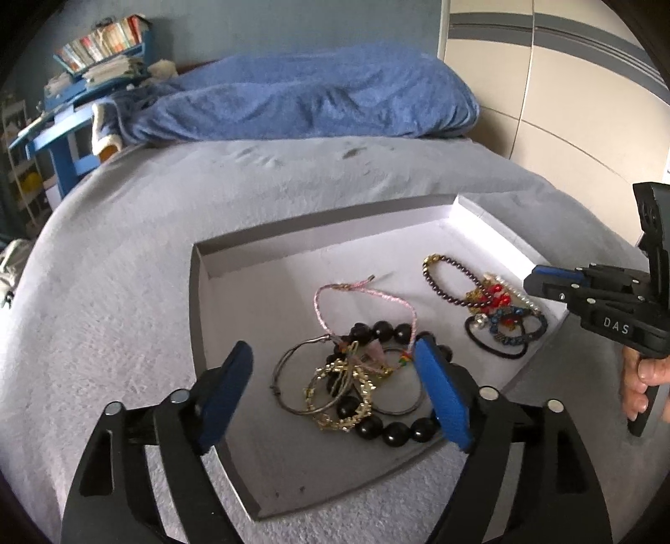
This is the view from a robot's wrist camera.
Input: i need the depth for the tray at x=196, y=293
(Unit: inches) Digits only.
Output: 6
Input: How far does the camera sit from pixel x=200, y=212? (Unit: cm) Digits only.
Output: 30
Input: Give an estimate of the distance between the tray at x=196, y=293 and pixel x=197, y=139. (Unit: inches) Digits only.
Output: 28
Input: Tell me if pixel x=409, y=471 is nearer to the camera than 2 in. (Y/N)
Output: N
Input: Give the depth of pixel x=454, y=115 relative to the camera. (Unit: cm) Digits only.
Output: 71
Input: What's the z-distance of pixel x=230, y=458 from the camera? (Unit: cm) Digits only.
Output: 8
